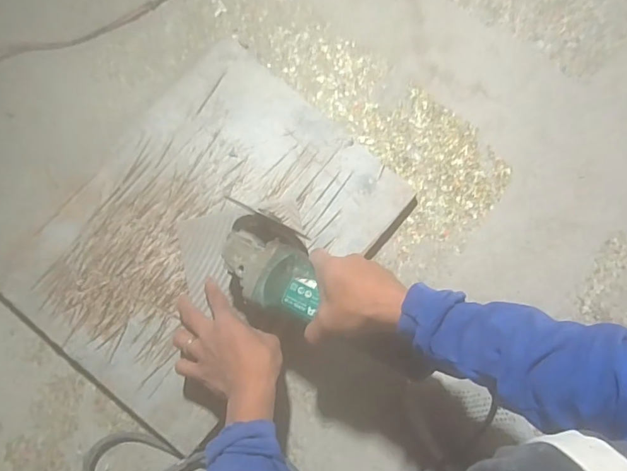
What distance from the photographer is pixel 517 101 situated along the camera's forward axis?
636mm

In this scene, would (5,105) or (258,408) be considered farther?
(5,105)

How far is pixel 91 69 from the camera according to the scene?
670 mm

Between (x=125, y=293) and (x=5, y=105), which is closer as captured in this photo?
(x=125, y=293)

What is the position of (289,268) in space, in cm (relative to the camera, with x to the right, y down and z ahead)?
(-2.4, 3.4, 48.8)

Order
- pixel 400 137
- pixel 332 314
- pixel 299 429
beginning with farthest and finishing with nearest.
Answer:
pixel 400 137, pixel 299 429, pixel 332 314

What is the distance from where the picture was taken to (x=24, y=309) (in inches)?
22.90

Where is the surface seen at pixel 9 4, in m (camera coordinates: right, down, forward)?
(-0.409, -0.312, 0.678)

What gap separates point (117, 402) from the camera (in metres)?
0.571

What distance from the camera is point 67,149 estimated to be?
2.116ft

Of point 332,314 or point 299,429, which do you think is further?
point 299,429

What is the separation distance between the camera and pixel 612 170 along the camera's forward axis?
0.612 m

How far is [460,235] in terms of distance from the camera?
0.607 metres

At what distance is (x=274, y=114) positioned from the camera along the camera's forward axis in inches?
24.49

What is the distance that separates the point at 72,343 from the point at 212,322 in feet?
0.629

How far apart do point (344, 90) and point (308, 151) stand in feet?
0.362

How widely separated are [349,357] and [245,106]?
0.347m

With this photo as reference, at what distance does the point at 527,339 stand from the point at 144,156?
497 mm

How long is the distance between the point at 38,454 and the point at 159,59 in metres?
0.517

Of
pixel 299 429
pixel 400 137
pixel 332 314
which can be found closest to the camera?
pixel 332 314

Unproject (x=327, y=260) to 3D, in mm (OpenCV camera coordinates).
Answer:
(15, 25, 479)

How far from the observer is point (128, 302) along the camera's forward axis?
583 millimetres

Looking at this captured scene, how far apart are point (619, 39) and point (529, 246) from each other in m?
0.332
